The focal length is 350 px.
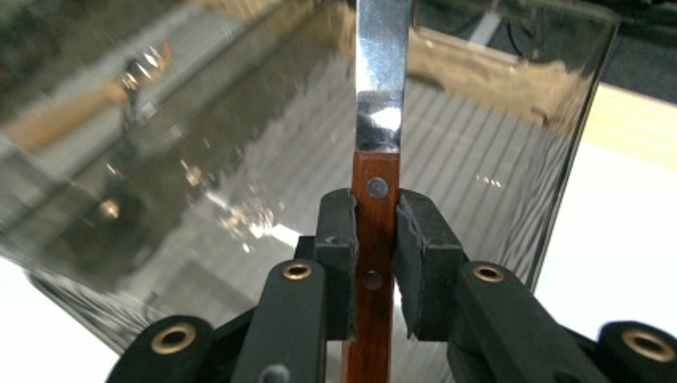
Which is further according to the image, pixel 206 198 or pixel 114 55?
pixel 114 55

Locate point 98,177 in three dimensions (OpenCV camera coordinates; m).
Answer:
(-0.106, -0.006, 0.152)

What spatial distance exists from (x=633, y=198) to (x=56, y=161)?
0.38 meters

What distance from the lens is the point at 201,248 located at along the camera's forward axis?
0.20 metres

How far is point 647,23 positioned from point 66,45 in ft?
6.05

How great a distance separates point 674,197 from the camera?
21.4cm

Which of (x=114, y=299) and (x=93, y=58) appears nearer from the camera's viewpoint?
(x=114, y=299)

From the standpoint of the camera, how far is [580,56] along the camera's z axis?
0.695 feet

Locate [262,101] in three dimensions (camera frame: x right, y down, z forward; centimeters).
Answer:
(-4.4, -5.2, 20.0)

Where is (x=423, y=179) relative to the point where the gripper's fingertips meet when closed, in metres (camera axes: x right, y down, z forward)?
(0.047, -0.014, 0.114)

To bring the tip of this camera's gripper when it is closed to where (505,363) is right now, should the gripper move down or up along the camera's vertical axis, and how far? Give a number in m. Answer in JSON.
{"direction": "down", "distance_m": 0.018}

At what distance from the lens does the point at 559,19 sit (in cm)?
20.6

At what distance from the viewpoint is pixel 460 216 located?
0.21 m

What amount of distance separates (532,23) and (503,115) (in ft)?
0.20

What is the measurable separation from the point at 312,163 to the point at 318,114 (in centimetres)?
4.5

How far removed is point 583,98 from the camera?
0.543 feet

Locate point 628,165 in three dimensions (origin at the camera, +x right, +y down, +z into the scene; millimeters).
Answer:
(191, -17, 227)

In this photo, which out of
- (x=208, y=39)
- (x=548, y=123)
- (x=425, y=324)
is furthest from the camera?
(x=208, y=39)

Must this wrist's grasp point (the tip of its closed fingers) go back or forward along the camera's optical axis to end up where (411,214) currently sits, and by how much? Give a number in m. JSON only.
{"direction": "back", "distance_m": 0.029}

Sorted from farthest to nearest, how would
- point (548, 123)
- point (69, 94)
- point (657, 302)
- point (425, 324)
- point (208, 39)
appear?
point (208, 39) → point (69, 94) → point (548, 123) → point (657, 302) → point (425, 324)

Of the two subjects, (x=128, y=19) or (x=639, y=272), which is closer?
(x=639, y=272)

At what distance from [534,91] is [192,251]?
0.25 m

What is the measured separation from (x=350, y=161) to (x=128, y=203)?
0.430ft

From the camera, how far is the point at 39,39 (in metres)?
0.24

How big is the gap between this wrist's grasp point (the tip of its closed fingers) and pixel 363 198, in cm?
2.4

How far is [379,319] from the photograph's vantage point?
0.09m

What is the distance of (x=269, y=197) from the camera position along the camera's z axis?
0.22 meters
